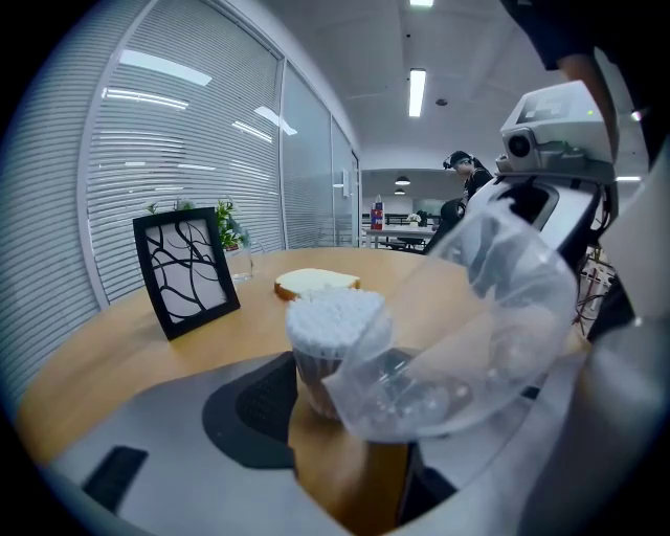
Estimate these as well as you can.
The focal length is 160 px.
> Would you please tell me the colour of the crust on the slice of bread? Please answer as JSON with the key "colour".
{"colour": "brown"}
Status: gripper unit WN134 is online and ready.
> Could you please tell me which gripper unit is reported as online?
The gripper unit reported as online is WN134.
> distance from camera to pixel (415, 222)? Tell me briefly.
It's about 82.9 inches away.
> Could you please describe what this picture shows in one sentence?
A wide-angle view from a gripper shows a round wooden table holding several items in a bright office-like room, with glass partitions and blinds to the left and a person in dark clothing in the background.
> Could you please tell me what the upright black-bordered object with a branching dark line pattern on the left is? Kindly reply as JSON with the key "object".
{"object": "picture frame"}
